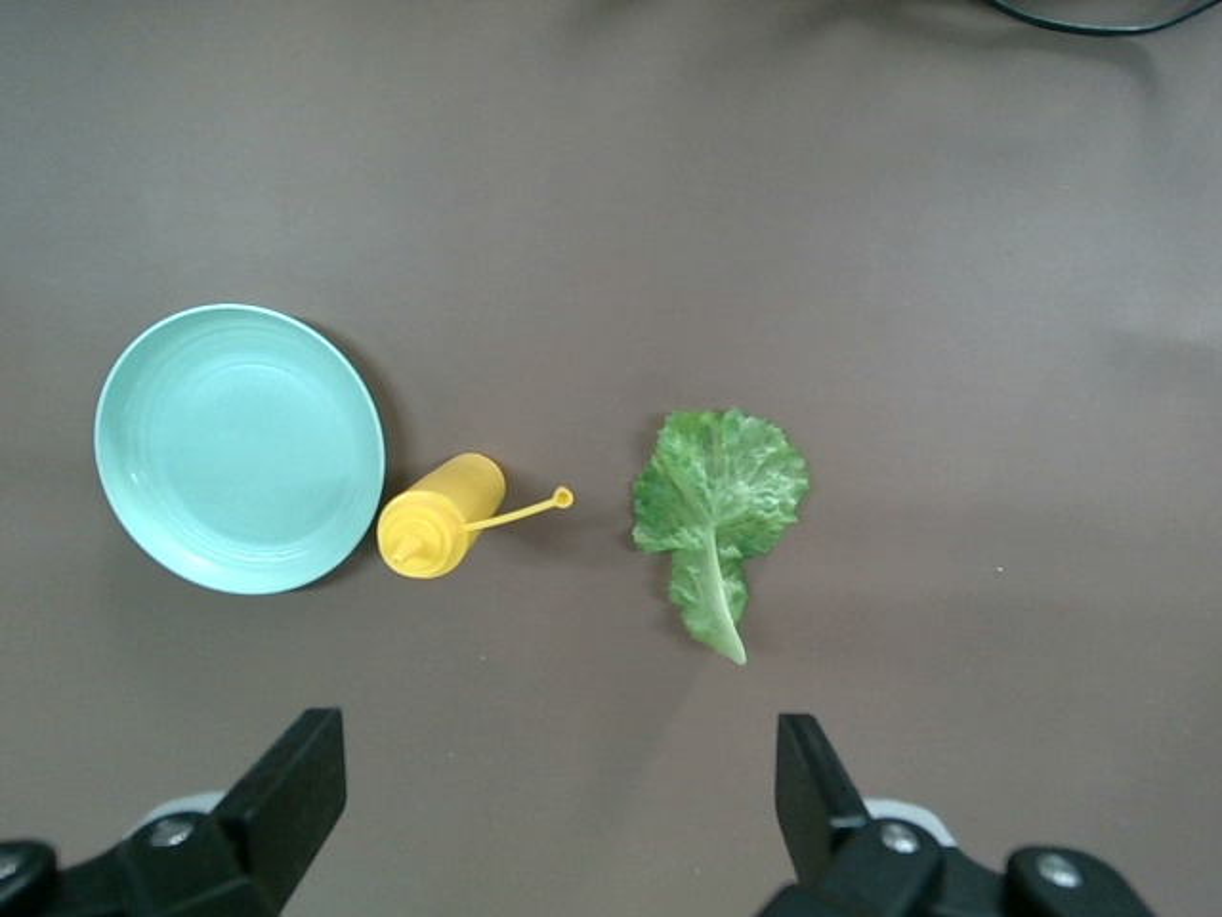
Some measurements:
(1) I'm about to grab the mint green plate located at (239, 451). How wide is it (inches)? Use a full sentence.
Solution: The width across the mint green plate located at (239, 451) works out to 7.8 inches.
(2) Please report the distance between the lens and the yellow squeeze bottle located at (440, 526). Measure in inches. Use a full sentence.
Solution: From the lens, the yellow squeeze bottle located at (440, 526) is about 15.0 inches away.
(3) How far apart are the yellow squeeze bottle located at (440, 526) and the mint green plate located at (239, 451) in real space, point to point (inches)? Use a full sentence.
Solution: The mint green plate located at (239, 451) lies at a distance from the yellow squeeze bottle located at (440, 526) of about 8.9 inches.
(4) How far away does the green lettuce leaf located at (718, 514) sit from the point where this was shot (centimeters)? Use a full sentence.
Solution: The z-distance from the camera to the green lettuce leaf located at (718, 514) is 50.6 centimeters.
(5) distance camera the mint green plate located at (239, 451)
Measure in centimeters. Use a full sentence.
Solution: The mint green plate located at (239, 451) lies at roughly 51.8 centimeters from the camera.
